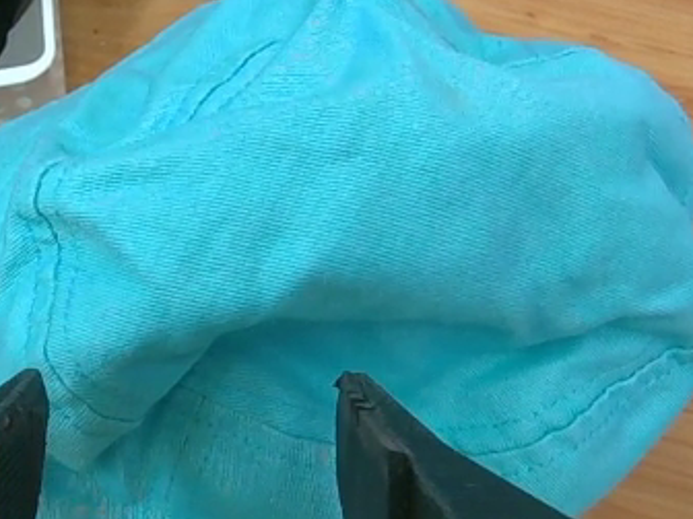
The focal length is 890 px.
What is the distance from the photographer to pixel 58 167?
0.520 feet

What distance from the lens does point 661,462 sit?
0.44 meters

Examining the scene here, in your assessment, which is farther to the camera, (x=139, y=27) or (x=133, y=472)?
(x=139, y=27)

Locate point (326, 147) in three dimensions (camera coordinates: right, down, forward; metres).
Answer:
(-0.004, -0.019, 0.153)

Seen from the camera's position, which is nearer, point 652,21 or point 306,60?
point 306,60

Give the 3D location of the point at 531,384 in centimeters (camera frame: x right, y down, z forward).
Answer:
(3.6, 2.5, 18.5)

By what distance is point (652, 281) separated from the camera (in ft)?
0.60

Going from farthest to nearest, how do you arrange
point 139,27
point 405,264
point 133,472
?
point 139,27 → point 133,472 → point 405,264

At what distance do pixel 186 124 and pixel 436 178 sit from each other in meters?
0.05

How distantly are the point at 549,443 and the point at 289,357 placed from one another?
0.06 m

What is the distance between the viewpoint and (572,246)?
0.17 meters

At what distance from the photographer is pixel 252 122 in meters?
0.15

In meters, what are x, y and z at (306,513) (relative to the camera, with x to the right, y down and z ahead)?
(-0.009, 0.053, 0.183)

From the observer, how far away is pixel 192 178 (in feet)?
0.50

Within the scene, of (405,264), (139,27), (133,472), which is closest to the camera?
(405,264)

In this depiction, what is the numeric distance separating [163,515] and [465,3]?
1.549ft

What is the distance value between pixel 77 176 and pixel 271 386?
0.06 metres

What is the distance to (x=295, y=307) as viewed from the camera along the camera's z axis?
15.5 centimetres

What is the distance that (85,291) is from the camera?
0.15 meters

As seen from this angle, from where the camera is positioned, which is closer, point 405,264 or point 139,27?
point 405,264

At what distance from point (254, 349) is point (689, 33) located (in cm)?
49.1

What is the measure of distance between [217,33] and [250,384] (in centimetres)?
7.2

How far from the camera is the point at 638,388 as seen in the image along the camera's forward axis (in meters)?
0.19
